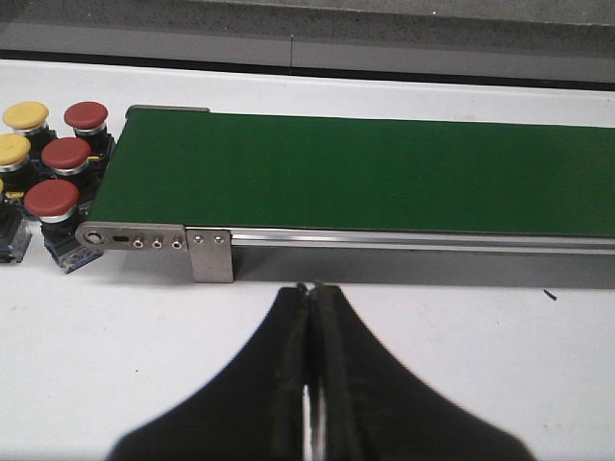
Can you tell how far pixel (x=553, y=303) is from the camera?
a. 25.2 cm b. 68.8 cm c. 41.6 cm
c.
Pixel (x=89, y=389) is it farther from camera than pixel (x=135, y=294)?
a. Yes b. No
b.
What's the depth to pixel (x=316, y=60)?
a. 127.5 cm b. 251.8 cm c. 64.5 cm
c.
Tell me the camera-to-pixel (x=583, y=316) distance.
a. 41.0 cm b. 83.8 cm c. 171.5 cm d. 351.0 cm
a.
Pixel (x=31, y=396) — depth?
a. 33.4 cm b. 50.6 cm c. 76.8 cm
a.
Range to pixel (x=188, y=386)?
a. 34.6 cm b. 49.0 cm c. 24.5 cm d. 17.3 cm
a.
